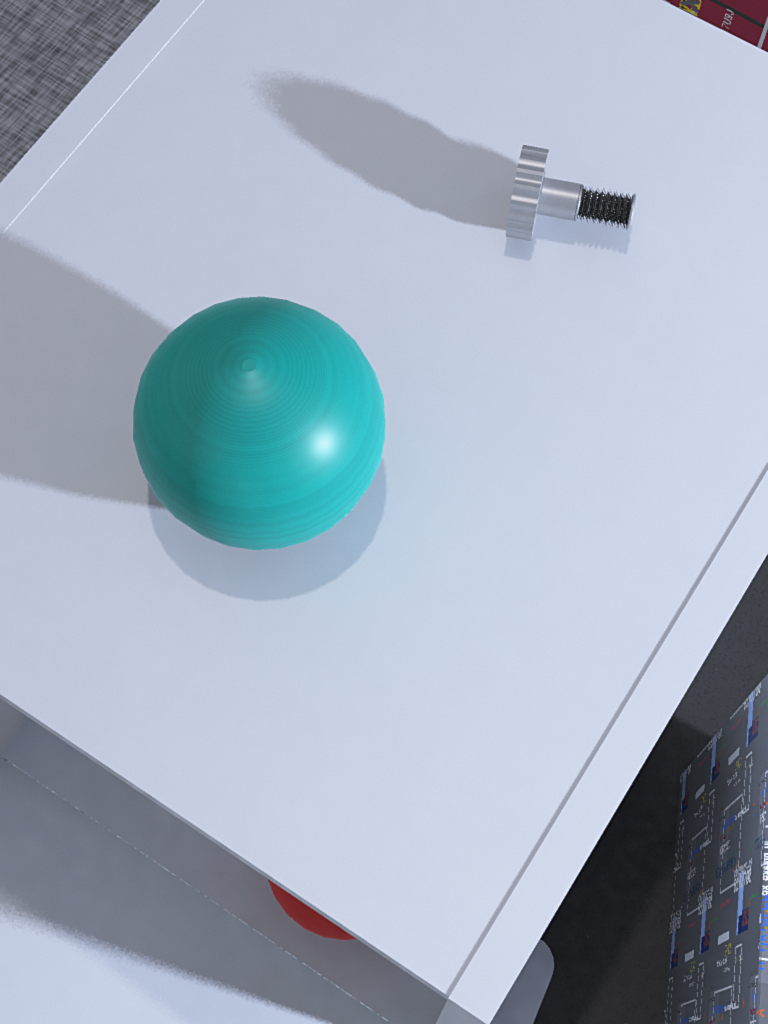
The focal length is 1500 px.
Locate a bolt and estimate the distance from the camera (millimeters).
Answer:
(558, 198), 467 millimeters

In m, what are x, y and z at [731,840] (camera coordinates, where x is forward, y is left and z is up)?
(0.596, -0.138, -0.130)

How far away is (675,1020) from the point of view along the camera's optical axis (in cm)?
66.6

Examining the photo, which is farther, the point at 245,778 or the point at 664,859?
the point at 664,859

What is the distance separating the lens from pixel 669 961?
0.702m

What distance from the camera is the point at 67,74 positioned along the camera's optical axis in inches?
70.80

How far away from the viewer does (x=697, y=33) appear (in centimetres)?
51.4

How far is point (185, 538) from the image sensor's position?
1.464 feet

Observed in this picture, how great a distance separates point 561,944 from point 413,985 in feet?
0.243

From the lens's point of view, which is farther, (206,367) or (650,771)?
(650,771)

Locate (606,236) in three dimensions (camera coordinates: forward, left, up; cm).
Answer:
(48.4, -7.2, 8.9)

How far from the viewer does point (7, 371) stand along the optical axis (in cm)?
46.7

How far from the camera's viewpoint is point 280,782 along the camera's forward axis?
41.9 cm

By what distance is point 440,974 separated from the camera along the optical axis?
400 mm

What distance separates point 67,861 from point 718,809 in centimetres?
31.1

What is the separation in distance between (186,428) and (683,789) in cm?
41.8

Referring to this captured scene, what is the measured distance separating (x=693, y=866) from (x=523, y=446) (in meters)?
0.295

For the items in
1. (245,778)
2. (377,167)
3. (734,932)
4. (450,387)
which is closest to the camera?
(245,778)
